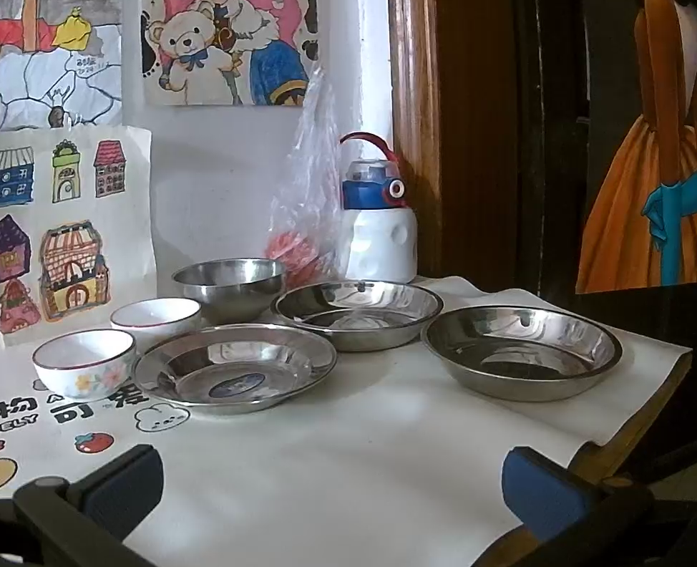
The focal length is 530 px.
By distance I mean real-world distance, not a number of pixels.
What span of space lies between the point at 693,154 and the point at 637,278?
31.9cm

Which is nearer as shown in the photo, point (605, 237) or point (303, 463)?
point (303, 463)

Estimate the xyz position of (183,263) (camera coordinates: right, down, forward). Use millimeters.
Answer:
(-205, -26, 637)

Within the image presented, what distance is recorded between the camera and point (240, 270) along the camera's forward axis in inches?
23.99

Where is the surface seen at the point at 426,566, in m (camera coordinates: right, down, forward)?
(0.037, 0.130, 0.218)

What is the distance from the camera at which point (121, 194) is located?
0.566 m

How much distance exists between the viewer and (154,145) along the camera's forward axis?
58.3cm

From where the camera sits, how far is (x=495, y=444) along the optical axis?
1.028 ft

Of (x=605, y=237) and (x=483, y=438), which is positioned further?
(x=605, y=237)

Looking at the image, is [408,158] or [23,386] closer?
[23,386]

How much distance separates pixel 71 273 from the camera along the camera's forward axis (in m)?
0.535

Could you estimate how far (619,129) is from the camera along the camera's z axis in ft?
2.892

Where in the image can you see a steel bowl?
[229,283]

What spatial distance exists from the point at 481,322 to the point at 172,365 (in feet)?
0.904

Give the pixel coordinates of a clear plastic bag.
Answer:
[309,212]

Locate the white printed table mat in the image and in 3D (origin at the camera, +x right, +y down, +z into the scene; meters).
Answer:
(361,469), at (0.008, 0.109, 0.298)

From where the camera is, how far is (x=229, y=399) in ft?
1.280

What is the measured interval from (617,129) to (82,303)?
3.049 ft

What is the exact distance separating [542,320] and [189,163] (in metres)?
0.441

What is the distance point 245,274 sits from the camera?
0.606m
